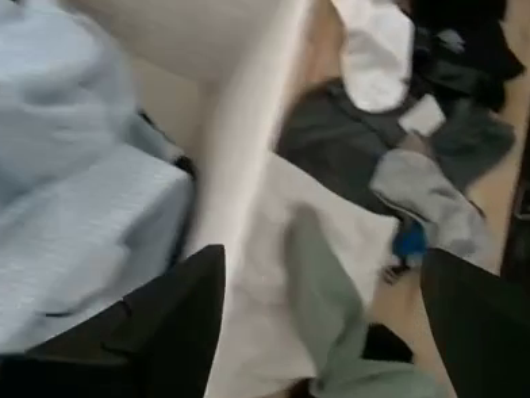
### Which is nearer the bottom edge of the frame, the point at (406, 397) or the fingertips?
The point at (406, 397).

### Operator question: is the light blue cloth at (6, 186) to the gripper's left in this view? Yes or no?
Yes.

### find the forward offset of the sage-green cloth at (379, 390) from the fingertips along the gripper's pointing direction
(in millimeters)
265 mm.

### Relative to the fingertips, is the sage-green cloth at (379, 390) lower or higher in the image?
Lower.

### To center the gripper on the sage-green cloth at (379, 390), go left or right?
Right.

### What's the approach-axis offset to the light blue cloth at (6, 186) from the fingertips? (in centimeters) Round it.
12 cm.

